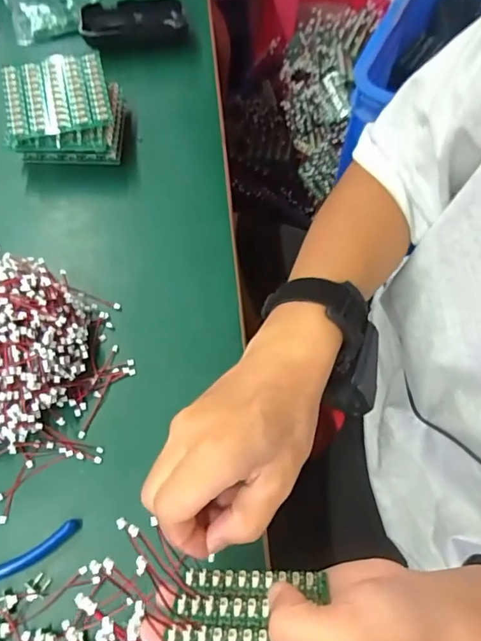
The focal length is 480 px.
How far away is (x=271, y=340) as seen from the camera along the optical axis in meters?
0.288

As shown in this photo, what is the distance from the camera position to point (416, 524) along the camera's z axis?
465mm

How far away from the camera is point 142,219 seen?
1.486ft

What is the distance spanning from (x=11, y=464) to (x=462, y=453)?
354 mm

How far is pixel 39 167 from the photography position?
17.33 inches

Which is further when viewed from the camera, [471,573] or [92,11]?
[92,11]

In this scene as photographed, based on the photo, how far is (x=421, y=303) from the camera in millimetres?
374

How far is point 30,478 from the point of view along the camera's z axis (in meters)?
0.351

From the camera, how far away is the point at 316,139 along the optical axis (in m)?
0.911

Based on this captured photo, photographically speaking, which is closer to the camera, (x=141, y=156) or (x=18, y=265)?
(x=18, y=265)

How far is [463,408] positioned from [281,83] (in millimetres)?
807

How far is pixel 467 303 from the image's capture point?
31.6cm

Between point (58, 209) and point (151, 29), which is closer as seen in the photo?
point (58, 209)

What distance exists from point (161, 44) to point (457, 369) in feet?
1.488

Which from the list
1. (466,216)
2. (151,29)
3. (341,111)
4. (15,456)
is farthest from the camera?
(341,111)

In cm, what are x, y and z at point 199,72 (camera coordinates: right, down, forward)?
(-4.4, -27.1, 52.2)

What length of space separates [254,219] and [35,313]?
60.5 centimetres

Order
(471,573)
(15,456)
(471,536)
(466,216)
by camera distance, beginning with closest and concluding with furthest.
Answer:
(471,573) → (466,216) → (15,456) → (471,536)

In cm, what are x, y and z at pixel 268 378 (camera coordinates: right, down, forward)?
(1.6, 3.2, 26.4)

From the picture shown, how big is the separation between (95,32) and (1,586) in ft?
1.698

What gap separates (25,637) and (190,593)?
133 millimetres

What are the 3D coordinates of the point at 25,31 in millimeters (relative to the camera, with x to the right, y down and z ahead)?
(-231, -313, 522)

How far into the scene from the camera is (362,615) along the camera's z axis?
216 millimetres
